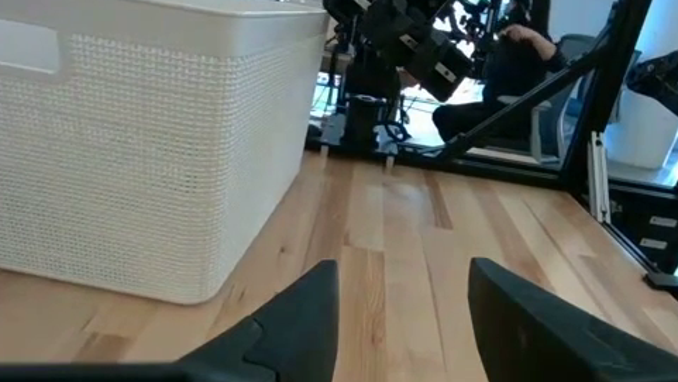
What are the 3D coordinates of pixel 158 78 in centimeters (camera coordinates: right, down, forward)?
(-10.9, -6.8, 28.4)

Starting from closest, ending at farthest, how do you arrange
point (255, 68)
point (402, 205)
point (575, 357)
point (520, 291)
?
point (575, 357), point (520, 291), point (255, 68), point (402, 205)

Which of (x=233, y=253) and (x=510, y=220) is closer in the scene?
(x=233, y=253)

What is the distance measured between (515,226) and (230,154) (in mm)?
424

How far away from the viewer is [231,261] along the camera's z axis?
38.0 cm

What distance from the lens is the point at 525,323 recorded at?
0.242 feet

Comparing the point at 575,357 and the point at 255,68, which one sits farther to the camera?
the point at 255,68

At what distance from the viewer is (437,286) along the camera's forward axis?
43.5 centimetres

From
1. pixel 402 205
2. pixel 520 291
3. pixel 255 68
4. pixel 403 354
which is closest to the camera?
pixel 520 291

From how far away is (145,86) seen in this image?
287 mm

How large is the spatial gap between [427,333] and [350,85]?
0.444m

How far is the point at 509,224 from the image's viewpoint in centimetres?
59.0

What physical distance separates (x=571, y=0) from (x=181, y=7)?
3.929 m

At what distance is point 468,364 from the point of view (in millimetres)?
342

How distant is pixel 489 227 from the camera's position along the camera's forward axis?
57.7 centimetres

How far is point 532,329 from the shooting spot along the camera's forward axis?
7.1 centimetres

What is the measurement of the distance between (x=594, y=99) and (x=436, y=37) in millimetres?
316

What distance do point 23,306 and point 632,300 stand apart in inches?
21.59

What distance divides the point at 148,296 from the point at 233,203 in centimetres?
10.5

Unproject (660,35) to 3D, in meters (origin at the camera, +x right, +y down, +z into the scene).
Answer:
(2.290, -1.106, 3.104)

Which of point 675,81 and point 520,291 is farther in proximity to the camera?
point 675,81

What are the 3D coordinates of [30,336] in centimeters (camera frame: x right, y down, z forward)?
(-20.4, 9.6, 31.1)

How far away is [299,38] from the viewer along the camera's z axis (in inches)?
16.41
